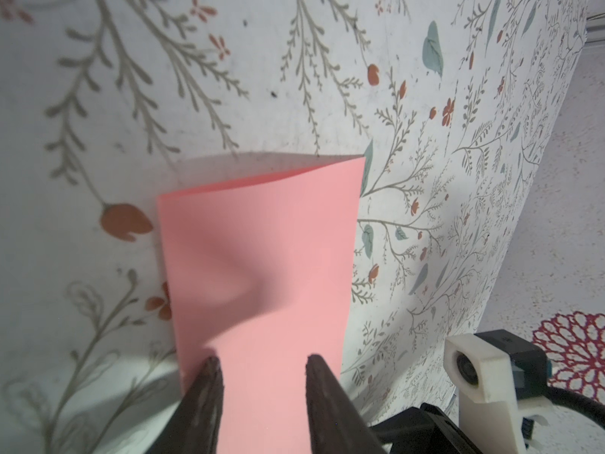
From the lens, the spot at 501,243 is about 501 millimeters away.
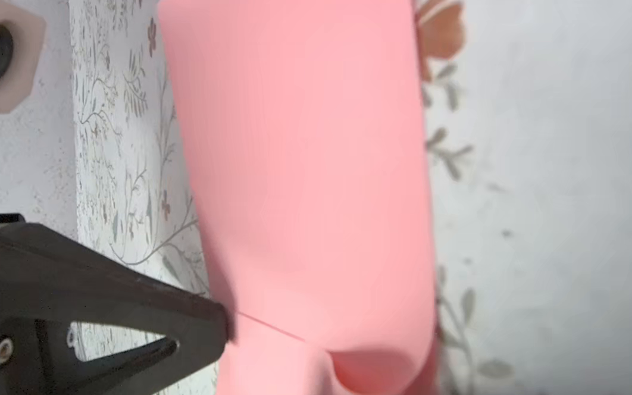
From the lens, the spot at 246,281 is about 124 millimeters away.
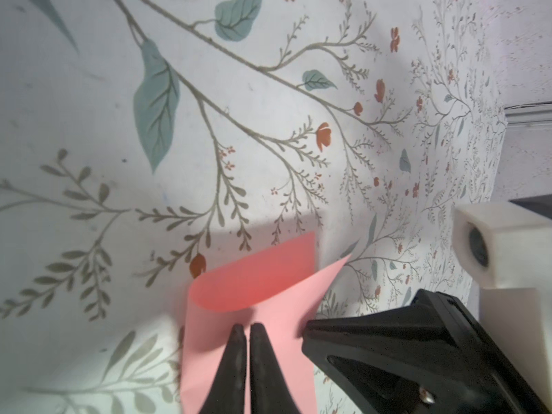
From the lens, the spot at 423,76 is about 236 millimeters away.
